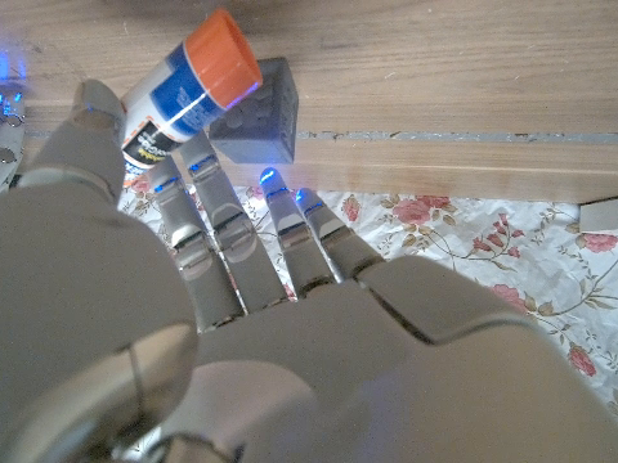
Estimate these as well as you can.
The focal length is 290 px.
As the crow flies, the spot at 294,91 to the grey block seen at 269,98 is 0.038 m.
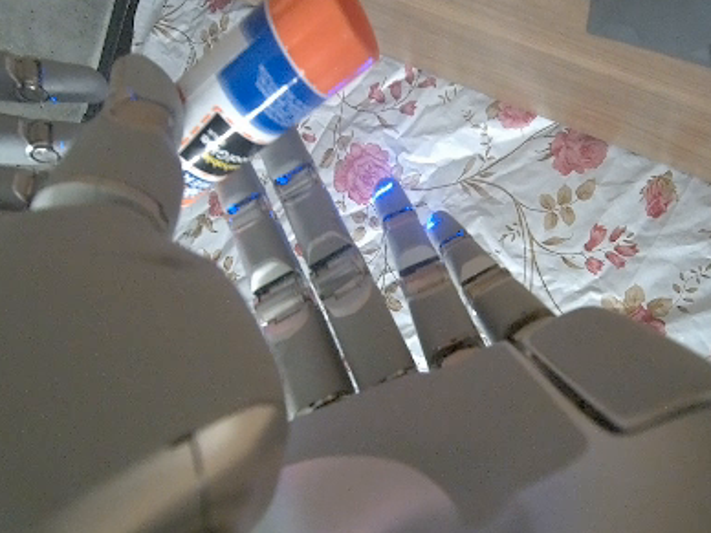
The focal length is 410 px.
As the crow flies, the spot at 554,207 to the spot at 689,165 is 0.133 m.
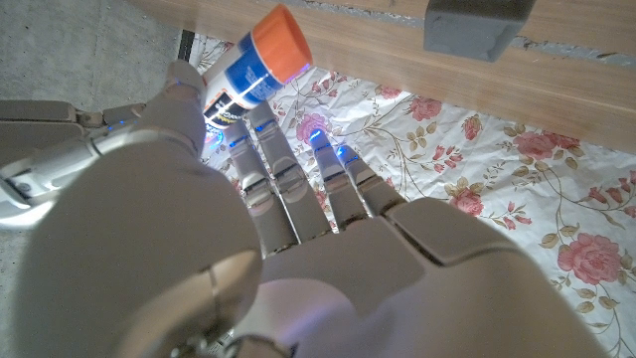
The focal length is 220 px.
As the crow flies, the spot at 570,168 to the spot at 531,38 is 0.335 m.
